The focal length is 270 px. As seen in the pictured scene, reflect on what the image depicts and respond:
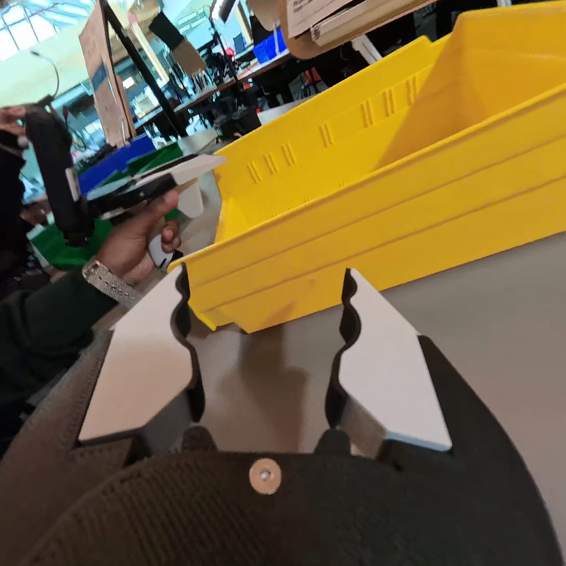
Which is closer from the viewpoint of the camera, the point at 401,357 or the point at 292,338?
the point at 401,357

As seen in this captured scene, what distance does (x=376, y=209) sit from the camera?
15.8cm

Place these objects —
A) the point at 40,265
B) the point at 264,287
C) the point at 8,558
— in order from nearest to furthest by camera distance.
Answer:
the point at 8,558
the point at 264,287
the point at 40,265

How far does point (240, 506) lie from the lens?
45 mm

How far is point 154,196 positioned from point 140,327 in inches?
9.32

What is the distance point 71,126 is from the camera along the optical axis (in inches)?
189.65

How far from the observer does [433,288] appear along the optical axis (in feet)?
0.663

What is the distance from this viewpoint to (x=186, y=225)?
0.486 m

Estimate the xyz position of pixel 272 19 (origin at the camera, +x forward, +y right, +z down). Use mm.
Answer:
(1760, -81, -1668)

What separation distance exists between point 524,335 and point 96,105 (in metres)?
1.657

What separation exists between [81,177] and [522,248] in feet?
3.377

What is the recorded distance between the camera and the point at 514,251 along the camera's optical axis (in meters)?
0.198

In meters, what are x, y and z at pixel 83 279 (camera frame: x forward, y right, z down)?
(0.316, -0.245, -0.004)

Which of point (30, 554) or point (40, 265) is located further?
point (40, 265)

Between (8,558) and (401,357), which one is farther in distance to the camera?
(401,357)

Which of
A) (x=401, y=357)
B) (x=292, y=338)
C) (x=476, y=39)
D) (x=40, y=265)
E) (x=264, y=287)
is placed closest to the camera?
(x=401, y=357)

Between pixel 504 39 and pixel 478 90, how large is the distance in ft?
0.157

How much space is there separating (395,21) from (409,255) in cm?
227.1

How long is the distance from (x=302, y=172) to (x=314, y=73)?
3.101 meters

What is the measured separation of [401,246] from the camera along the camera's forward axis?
181mm

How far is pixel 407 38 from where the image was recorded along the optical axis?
5.500ft

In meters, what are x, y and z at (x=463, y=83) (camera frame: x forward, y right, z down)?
(0.286, 0.177, -0.198)

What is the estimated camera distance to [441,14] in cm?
152.3
